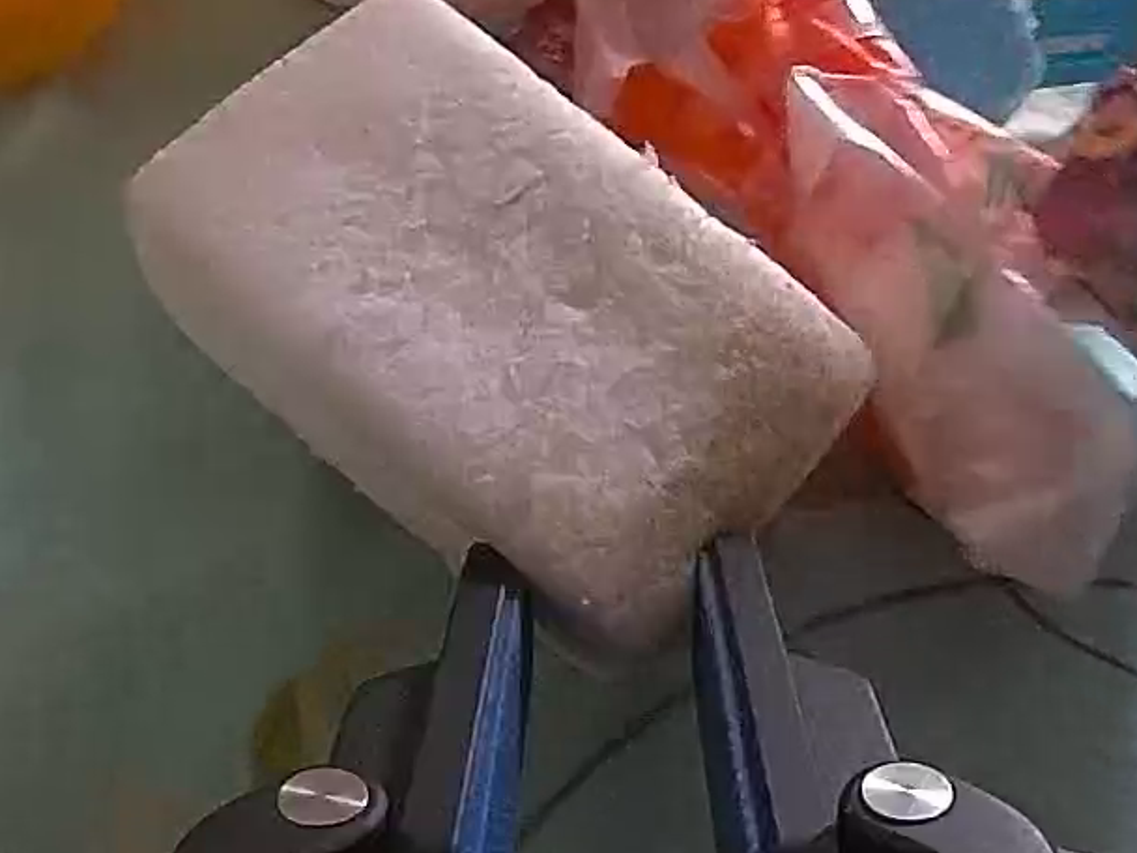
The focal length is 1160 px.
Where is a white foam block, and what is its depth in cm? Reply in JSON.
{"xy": [402, 240], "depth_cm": 12.4}
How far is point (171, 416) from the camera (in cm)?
17.5
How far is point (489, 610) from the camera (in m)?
0.102
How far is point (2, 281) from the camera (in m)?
0.186
